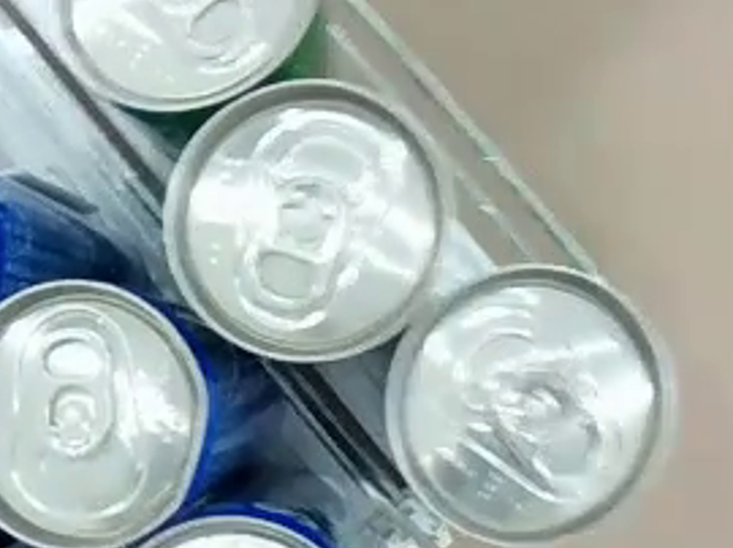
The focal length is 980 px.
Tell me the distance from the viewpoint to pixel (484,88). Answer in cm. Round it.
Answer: Looks like 32 centimeters.
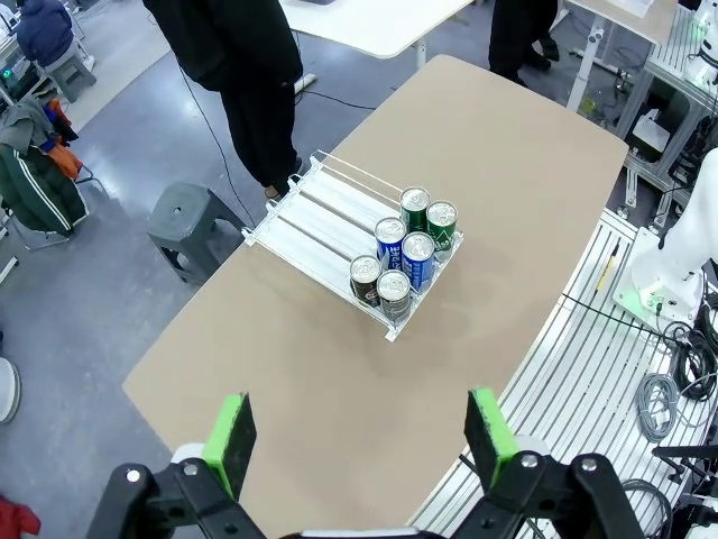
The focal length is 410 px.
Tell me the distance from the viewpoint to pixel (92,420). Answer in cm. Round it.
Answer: Looks like 157 centimeters.
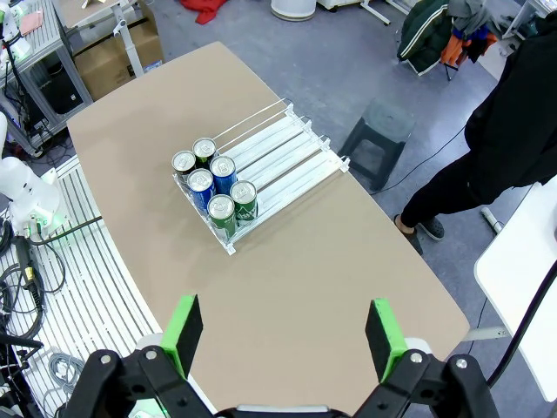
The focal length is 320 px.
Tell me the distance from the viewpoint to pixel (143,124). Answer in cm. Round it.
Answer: Looks like 82 centimeters.
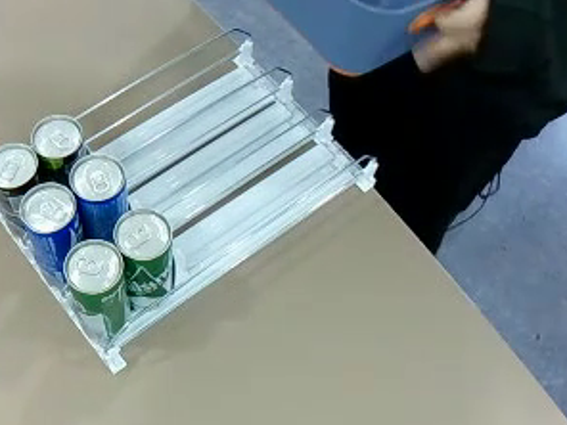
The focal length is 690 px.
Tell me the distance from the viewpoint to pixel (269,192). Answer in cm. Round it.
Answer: Looks like 79 centimeters.
